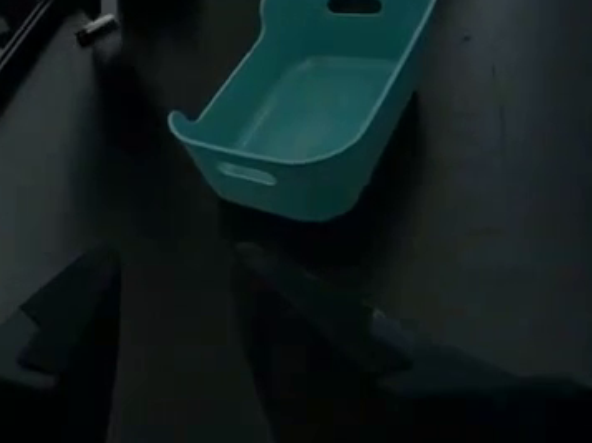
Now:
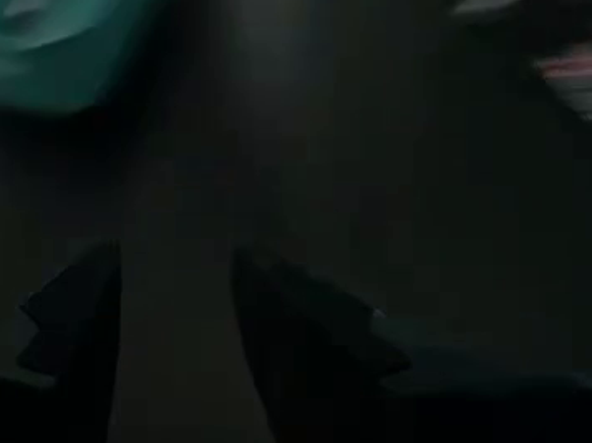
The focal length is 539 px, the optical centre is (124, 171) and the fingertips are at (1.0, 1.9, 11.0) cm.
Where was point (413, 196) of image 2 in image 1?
out of view
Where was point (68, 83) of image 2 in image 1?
[327, 195]
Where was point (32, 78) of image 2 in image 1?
[292, 188]
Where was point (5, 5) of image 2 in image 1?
[257, 109]
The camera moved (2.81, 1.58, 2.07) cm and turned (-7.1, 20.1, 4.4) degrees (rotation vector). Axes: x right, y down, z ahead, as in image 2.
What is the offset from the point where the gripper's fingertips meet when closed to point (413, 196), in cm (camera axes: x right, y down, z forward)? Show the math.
Match in image 1: out of view, so can't triangulate
Depth ≈ 22.4 cm
Right of the camera = (x − centre x) × depth / focal length = (413 − 124) × 22.4 / 539 = 12.0 cm
Down from the camera = (y − centre y) × depth / focal length = (196 − 171) × 22.4 / 539 = 1.0 cm
From the fingertips = (right, down, depth) − fingertips = (12.0, 1.0, 22.4) − (1.0, 1.9, 11.0) = (11.0, -0.9, 11.4) cm
Would closing now pinch that exact spot? no
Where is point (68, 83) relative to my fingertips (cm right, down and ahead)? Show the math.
Match in image 1: (327, 195)
Lens distortion: small
With the camera's turn undone = (327, 195) rotated by (7.1, -20.1, -4.4) degrees = (128, 120)
Disparity in x = 128 − 68 = 60 px
Pixels from centre = 128 − 124 = 4 px
Depth = (focal length × move right − pixels from centre × move ahead) / disparity = (539 × 2.81 − 4 × 2.07) / 60 = (1514.59 − 8.28) / 60 = 1506.31 / 60 = 25.1 cm
Right of the camera = (x − centre x) × depth / focal length = (68 − 124) × 25.1 / 539 = -2.6 cm
Down from the camera = (y − centre y) × depth / focal length = (83 − 171) × 25.1 / 539 = -4.1 cm
From the fingertips = (right, down, depth) − fingertips = (-2.6, -4.1, 25.1) − (1.0, 1.9, 11.0) = (-3.6, -6.0, 14.1) cm
Would closing now pinch that exact spot? no
